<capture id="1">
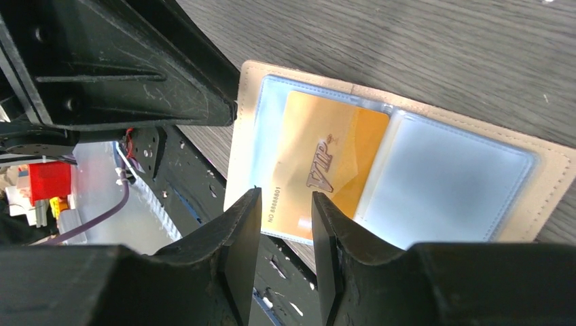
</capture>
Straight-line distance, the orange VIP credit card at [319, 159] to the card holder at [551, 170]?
Just about 10.1 cm.
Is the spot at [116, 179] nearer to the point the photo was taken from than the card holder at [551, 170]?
no
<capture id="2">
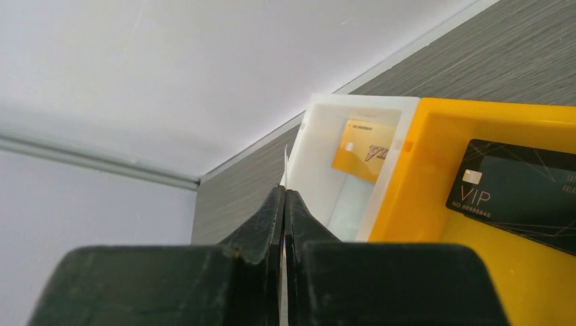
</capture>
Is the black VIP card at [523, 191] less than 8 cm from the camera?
no
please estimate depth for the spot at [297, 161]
Somewhere near 29.3 cm.
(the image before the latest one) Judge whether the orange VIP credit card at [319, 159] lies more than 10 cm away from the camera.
yes
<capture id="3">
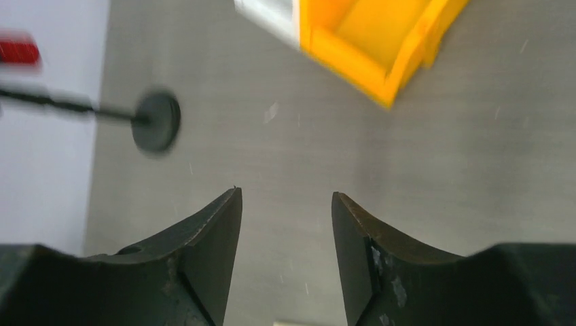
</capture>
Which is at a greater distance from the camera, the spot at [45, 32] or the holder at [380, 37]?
That would be the spot at [45, 32].
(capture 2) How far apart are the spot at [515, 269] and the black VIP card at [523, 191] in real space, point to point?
I'd say 5.5 cm.
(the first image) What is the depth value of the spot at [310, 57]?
It's roughly 18.5 cm from the lens.
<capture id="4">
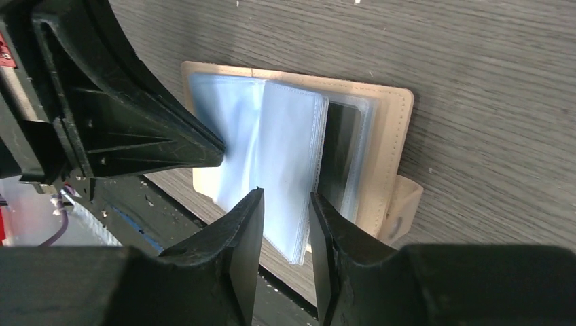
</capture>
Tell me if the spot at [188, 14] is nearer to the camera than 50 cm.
yes
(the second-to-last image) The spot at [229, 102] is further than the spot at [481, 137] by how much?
Roughly 15.0 cm.
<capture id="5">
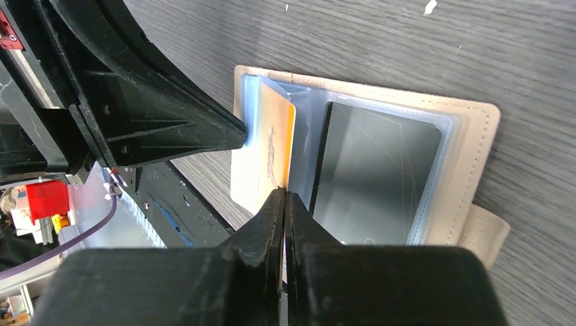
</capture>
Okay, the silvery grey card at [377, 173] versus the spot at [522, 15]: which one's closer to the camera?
I'd say the spot at [522, 15].
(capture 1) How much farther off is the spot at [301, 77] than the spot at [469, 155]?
3.3 cm more distance.
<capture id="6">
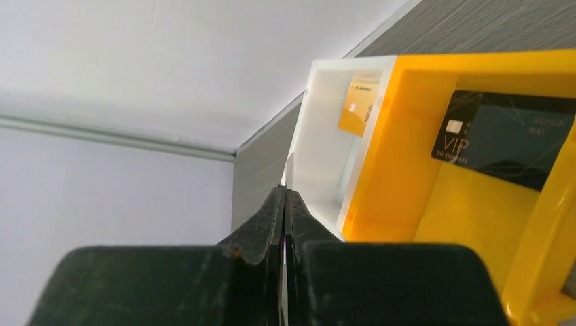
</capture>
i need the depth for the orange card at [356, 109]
Depth: 30.5 cm.
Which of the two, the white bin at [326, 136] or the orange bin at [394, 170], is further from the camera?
I'd go with the white bin.
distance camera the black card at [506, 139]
Roughly 18.6 cm.
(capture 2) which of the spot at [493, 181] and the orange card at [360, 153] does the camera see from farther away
The orange card at [360, 153], it's more distant.
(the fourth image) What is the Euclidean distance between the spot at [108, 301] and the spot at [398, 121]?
Looks like 13.8 cm.
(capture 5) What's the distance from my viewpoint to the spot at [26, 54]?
11.4 cm, roughly.
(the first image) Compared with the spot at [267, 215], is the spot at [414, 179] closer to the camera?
yes
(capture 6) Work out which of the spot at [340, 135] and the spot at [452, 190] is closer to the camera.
The spot at [452, 190], I think.
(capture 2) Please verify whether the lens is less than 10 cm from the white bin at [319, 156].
no
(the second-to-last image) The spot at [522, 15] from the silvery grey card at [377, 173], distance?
Roughly 7.9 cm.
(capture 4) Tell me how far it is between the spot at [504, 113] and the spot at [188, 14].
My estimate is 20.4 cm.
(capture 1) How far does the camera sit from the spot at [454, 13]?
That's 12.9 cm.
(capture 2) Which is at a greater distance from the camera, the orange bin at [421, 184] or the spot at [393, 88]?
The spot at [393, 88] is the farther one.
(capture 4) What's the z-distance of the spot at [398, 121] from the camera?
The depth is 14.3 cm.
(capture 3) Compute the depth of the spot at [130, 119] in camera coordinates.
It's about 44.3 cm away.
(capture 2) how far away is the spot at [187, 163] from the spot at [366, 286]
66.0 cm
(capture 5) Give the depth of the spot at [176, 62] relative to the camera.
Around 25.9 cm.
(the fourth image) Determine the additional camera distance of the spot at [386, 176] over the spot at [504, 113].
It's 2.7 cm deeper.
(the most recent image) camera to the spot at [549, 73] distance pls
About 13.5 cm.
